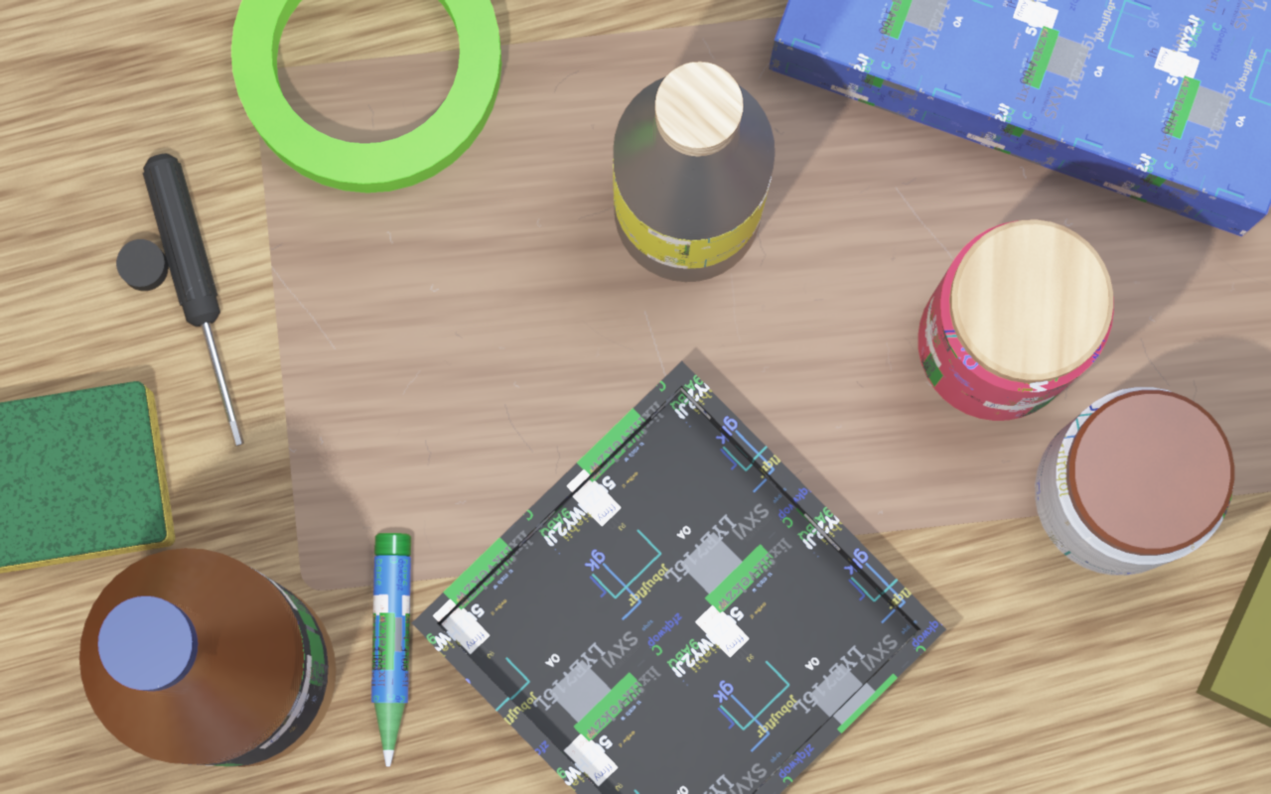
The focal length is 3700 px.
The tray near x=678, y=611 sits 1.48 m from the camera.
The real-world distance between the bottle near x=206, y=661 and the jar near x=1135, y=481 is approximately 0.37 m.
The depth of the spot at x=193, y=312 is 1.49 m.
